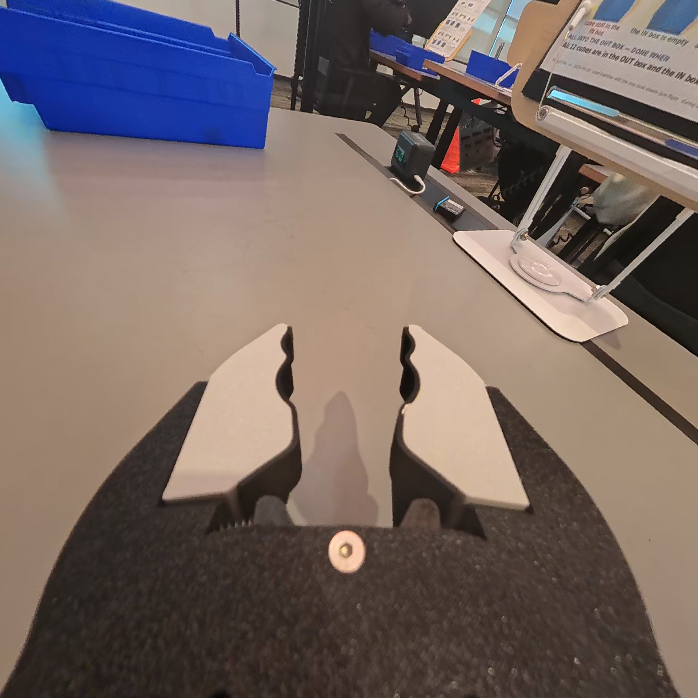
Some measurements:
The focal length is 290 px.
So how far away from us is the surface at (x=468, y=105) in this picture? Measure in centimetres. 167.8 centimetres, roughly.
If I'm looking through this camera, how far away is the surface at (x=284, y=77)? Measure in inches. About 166.8 inches from the camera.
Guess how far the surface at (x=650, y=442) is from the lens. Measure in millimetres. Roughly 260 millimetres.
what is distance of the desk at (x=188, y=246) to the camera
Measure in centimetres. Close to 28.0 centimetres.
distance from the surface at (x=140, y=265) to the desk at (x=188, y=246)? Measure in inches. I get 1.9 inches.
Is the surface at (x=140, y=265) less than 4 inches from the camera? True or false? False.
